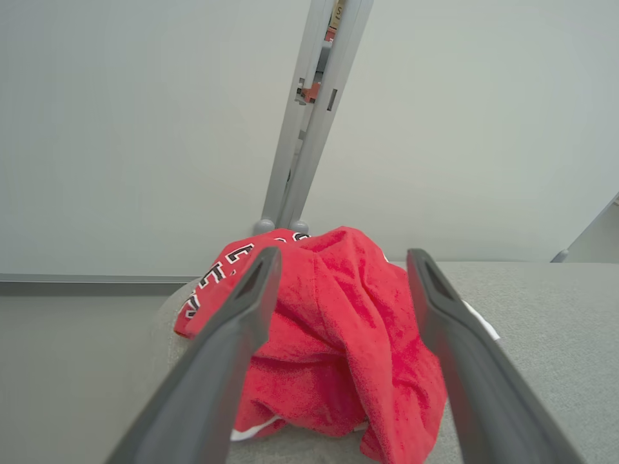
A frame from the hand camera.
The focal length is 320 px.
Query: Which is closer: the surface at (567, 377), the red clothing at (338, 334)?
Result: the red clothing at (338, 334)
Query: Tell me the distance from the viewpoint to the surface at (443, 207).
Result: 28.5 inches
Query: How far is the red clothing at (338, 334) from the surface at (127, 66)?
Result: 17.7 inches
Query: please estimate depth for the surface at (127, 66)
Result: 16.5 inches
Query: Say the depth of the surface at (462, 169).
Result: 26.2 inches
